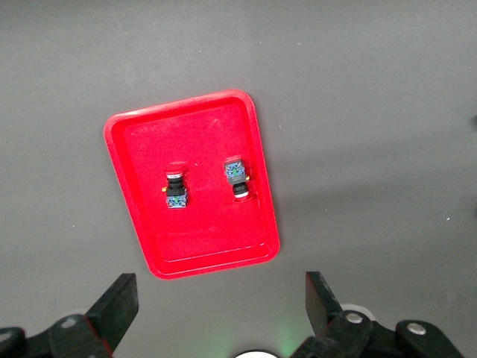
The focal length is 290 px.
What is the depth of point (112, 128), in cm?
49.9
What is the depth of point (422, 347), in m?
0.089
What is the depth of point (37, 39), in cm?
48.2
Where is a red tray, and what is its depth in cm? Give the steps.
Location: (219, 233)
Edge pixels: (175, 102), (211, 270)
Size in pixels = √((211 − 175)² + (270 − 102)²) = 172 px
True size ≈ 33.4 cm
Distance = focal length × true size ÷ size in pixels = 290 × 33.4 ÷ 172 = 56.3 cm
